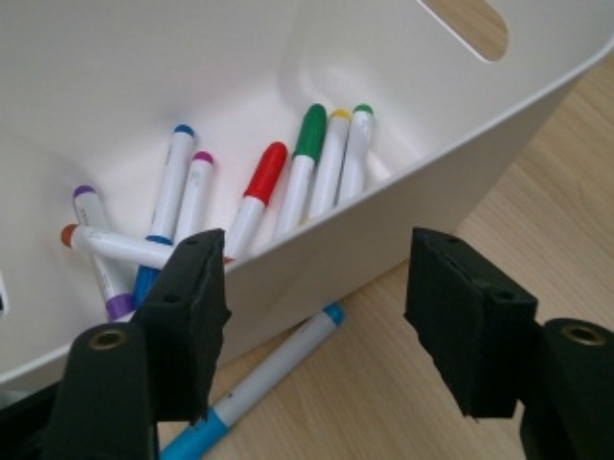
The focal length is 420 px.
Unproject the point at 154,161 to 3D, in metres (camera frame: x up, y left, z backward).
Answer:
(0.048, 0.108, -0.289)

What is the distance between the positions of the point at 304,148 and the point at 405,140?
2.74 inches

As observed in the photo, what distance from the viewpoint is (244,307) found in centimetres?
14.3

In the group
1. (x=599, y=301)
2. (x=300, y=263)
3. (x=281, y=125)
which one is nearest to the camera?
(x=300, y=263)

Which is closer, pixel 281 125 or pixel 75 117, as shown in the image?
pixel 75 117

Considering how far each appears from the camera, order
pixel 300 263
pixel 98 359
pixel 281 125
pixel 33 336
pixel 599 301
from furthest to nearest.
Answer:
pixel 281 125
pixel 599 301
pixel 33 336
pixel 300 263
pixel 98 359

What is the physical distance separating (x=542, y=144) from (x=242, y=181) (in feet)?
0.681

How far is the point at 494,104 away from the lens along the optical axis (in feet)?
0.718

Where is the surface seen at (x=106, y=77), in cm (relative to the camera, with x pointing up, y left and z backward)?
(9.0, 11.8, -23.8)

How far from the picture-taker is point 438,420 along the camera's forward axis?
229mm

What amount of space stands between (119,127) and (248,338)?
6.65 inches

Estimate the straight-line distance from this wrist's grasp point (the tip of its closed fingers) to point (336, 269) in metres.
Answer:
0.061

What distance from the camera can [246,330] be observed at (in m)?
0.182

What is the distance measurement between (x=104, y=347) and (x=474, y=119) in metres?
0.225

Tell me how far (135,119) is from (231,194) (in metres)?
0.081

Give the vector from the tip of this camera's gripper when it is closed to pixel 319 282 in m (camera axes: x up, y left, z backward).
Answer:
(-0.016, -0.003, -0.066)

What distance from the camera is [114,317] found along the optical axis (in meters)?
0.235

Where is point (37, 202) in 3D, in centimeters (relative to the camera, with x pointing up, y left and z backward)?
(1.7, 16.2, -24.0)

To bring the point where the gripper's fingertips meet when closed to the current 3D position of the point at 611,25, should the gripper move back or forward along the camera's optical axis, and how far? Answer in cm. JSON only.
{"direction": "forward", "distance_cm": 2.9}

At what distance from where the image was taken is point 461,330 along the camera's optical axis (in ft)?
0.260

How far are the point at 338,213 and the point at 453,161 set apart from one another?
40 millimetres

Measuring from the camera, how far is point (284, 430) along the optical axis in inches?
8.95

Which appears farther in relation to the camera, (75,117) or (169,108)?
(169,108)

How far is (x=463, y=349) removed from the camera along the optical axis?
0.257 ft

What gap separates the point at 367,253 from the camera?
0.589 ft

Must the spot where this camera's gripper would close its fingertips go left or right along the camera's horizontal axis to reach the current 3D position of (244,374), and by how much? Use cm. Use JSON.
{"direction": "left", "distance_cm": 3.8}

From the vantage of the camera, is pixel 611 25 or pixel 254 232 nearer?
pixel 611 25
